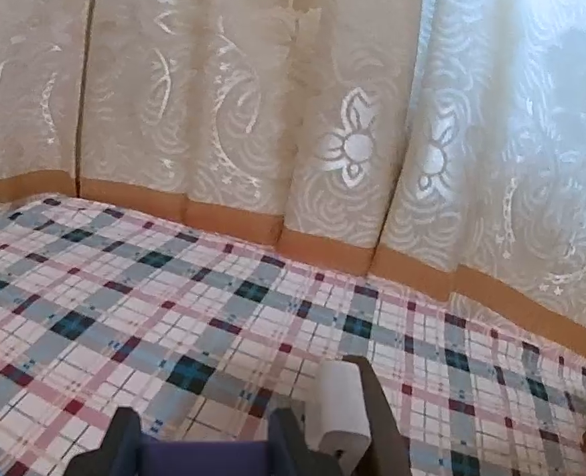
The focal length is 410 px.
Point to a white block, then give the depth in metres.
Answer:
(341,408), 0.167 metres

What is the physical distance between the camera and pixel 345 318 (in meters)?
0.30

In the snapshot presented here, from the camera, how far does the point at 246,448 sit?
100 mm

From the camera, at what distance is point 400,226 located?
0.35m

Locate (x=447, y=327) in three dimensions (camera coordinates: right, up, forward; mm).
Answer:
(135, -70, 329)

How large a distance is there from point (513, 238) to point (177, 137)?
32.6 centimetres

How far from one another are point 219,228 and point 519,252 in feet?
0.95

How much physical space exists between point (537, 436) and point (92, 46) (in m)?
0.49

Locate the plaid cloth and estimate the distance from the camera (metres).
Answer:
[15,341], 0.192 metres

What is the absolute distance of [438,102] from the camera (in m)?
0.29

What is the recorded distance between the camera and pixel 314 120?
1.088 ft

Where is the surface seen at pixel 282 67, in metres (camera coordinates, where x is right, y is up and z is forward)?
(-0.002, 0.145, 0.327)

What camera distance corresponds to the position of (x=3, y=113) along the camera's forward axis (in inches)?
13.76

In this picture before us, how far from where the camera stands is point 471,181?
324 millimetres

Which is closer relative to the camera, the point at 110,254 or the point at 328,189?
the point at 110,254

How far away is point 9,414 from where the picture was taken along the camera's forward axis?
0.15m

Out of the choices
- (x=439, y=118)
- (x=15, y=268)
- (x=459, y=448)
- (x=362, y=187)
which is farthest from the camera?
(x=362, y=187)

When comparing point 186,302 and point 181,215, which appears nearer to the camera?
point 186,302

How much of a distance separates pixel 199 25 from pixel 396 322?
297mm

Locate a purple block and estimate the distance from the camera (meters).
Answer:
[205,473], 0.094 meters

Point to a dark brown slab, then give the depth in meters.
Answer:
(383, 435), 0.169 meters
